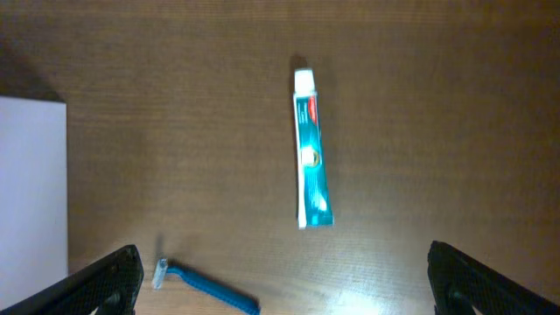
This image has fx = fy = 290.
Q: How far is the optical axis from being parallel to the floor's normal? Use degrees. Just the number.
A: 6
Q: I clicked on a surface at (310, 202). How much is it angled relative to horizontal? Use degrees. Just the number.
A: 12
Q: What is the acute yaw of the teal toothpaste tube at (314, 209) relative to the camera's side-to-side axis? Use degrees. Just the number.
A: 87
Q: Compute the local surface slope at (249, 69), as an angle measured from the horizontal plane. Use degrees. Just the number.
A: 0
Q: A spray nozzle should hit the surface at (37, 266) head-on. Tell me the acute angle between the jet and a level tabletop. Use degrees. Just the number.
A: 2
